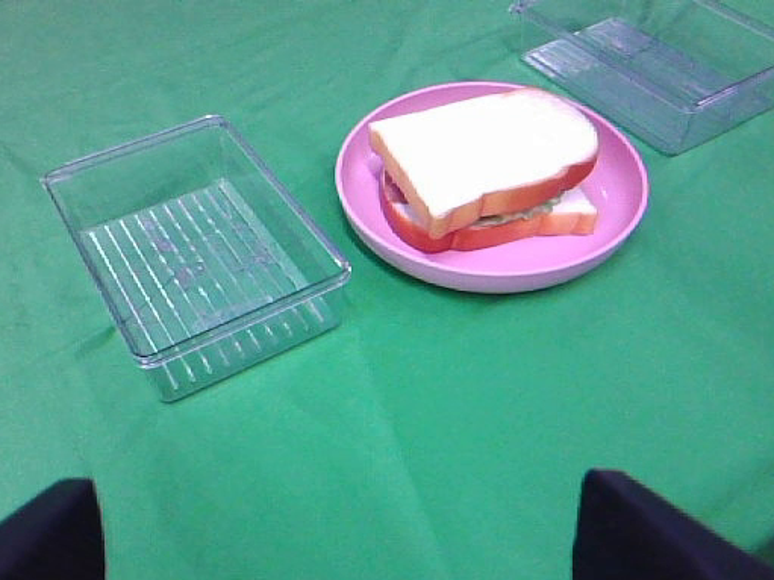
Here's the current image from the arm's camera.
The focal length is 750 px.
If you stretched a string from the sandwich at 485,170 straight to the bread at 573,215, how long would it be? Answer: 0.070 meters
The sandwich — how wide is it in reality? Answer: 0.143 meters
